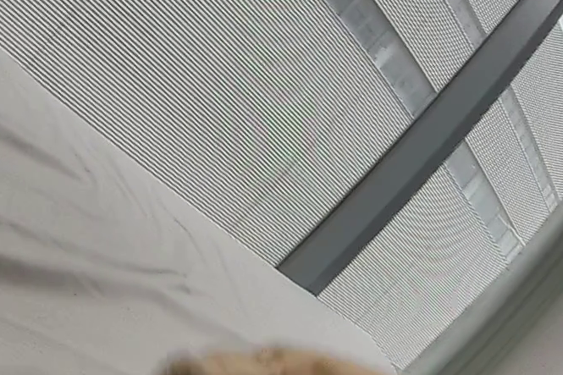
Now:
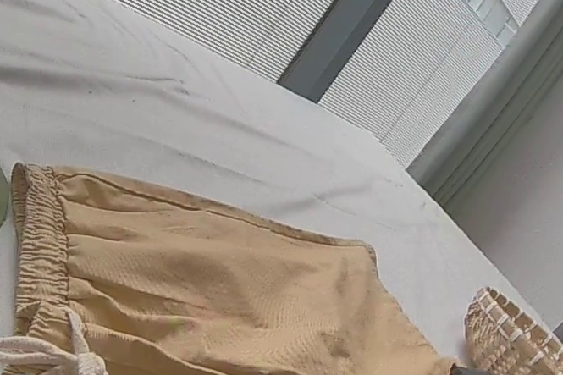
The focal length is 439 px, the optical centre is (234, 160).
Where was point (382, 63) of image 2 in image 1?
[386, 265]
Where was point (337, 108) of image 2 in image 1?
[337, 303]
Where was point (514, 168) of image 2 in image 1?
out of view
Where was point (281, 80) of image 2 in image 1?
[278, 269]
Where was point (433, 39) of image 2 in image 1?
[441, 243]
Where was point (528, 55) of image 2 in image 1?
[534, 265]
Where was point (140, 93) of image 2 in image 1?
[134, 298]
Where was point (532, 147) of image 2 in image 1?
[529, 360]
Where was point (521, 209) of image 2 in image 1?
out of view
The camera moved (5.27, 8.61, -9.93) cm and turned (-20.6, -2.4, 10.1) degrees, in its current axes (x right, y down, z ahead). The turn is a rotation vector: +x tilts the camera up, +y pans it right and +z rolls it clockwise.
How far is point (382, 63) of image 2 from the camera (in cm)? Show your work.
Match in image 1: (386, 265)
Lens distortion: too large to triangulate
Estimated depth: about 151.4 cm
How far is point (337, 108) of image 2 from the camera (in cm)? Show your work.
Match in image 1: (337, 303)
Lens distortion: too large to triangulate
Estimated depth: about 155.5 cm
